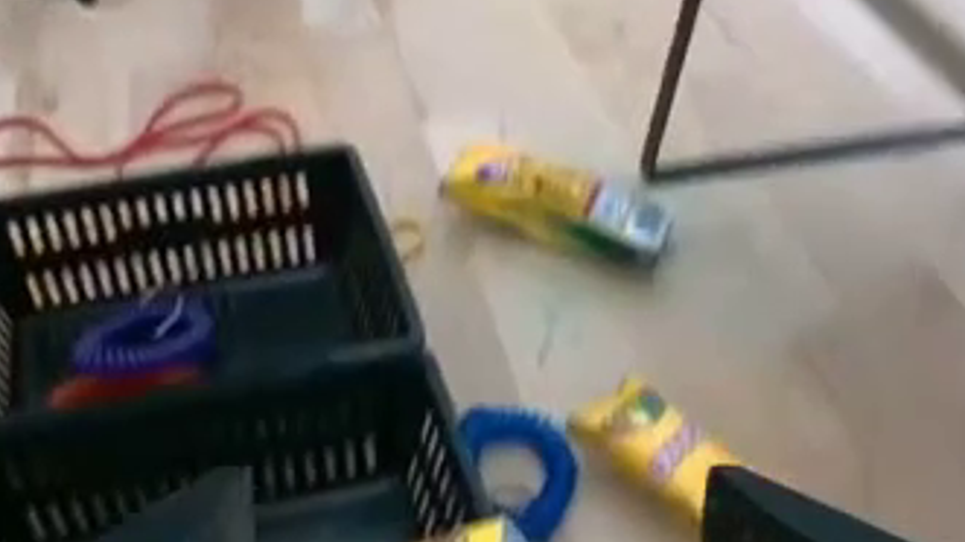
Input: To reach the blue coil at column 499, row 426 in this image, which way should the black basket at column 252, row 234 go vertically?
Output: down
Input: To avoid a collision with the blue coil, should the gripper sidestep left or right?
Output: left
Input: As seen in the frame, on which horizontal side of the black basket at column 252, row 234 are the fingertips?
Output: right
